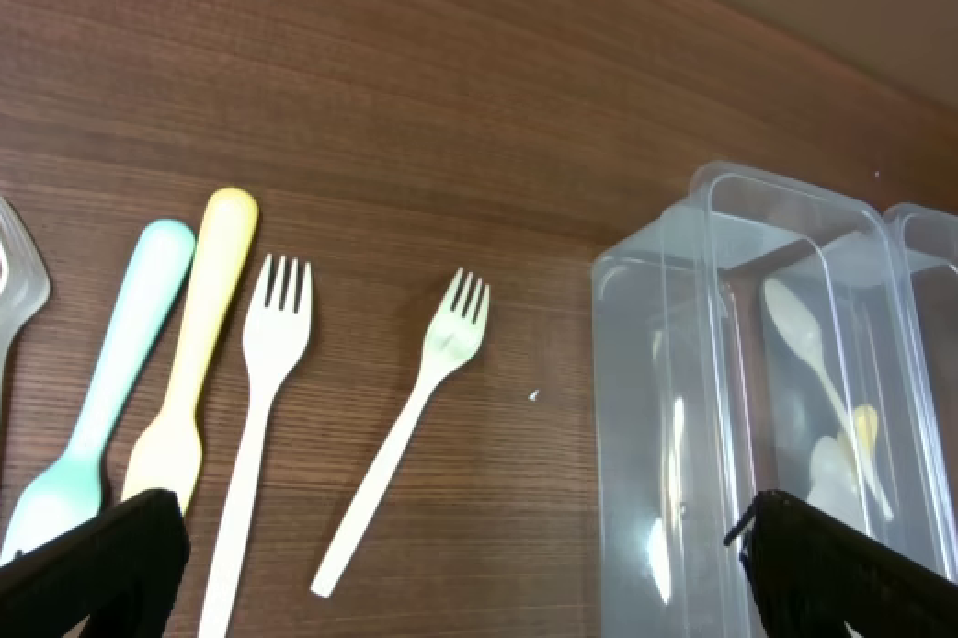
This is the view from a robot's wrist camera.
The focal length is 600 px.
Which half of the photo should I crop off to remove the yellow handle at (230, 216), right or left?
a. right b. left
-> b.
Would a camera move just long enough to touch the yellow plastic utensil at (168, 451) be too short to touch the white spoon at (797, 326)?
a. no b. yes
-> b.
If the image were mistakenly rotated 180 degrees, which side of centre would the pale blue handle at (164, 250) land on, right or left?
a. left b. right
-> b.
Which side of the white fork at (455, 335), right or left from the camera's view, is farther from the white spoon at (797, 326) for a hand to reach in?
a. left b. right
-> a.
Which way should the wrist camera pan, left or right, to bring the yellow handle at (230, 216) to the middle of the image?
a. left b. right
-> a.
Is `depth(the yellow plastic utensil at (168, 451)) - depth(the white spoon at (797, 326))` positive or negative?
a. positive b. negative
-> b.
